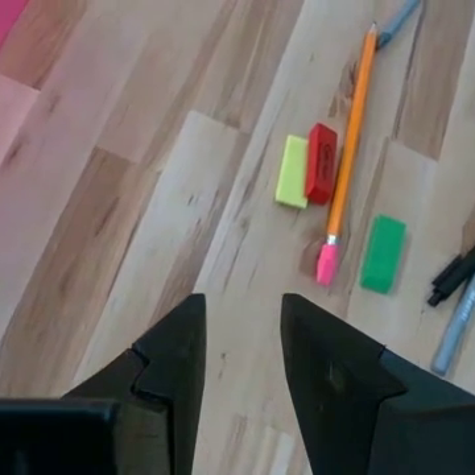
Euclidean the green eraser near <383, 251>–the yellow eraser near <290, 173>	8cm
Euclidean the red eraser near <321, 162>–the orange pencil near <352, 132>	4cm
